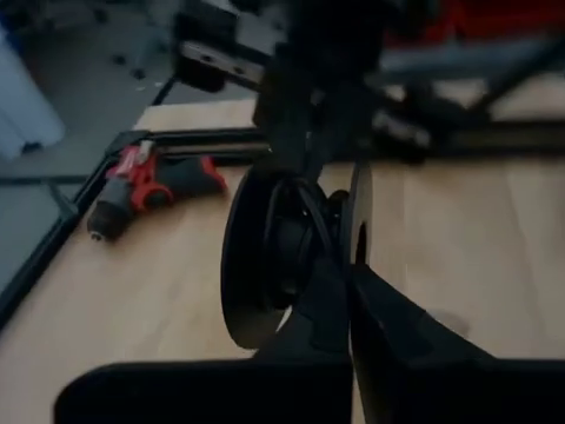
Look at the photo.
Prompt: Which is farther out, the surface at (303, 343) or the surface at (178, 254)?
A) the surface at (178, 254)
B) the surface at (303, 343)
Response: A

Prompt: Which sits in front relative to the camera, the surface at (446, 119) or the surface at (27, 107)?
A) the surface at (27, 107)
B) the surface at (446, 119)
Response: B

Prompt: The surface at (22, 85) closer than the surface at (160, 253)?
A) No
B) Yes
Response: A

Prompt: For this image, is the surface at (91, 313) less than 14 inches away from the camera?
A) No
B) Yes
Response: A

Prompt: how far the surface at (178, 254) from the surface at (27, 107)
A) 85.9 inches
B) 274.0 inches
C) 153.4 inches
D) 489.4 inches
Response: A

